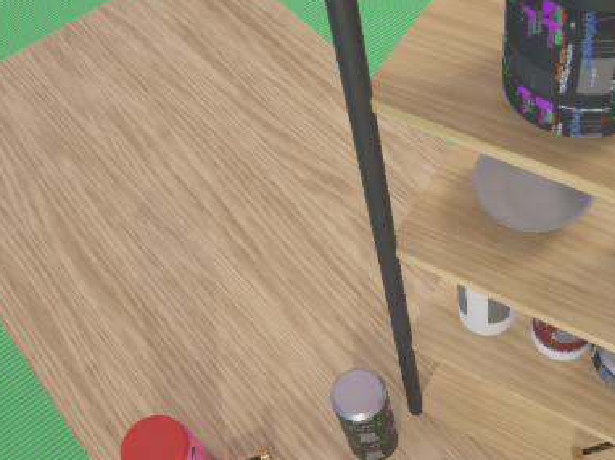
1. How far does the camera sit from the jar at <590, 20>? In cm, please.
34.7 centimeters
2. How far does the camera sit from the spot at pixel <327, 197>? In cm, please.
103.3 centimeters
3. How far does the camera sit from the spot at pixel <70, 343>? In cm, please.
97.8 centimeters
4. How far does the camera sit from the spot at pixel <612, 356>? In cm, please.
62.7 centimeters
